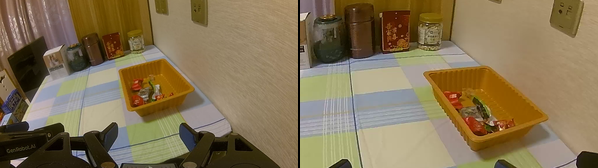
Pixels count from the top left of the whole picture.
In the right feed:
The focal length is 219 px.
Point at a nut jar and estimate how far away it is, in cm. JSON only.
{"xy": [430, 31], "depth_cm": 80.6}
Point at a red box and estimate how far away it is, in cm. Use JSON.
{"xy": [395, 31], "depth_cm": 76.4}
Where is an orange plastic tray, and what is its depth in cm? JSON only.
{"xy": [516, 96], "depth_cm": 51.8}
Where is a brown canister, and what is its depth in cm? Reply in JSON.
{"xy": [358, 29], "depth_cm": 71.1}
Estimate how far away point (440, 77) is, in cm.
57.6
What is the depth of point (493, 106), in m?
0.569
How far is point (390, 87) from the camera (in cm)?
61.8
